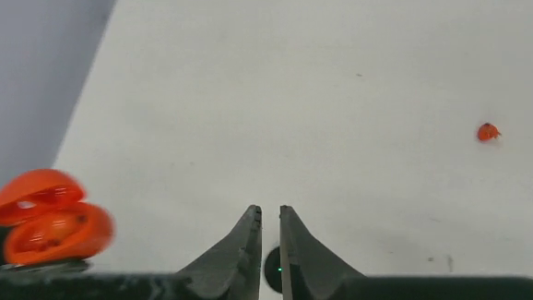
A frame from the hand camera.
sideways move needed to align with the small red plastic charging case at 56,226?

10.0 centimetres to the left

